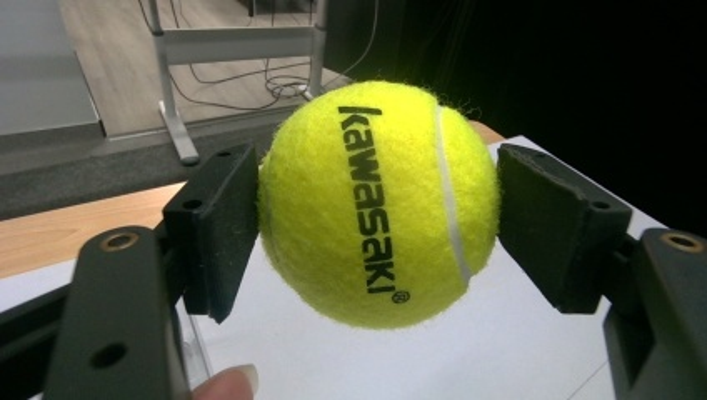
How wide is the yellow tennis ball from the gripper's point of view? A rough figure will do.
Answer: 6 centimetres
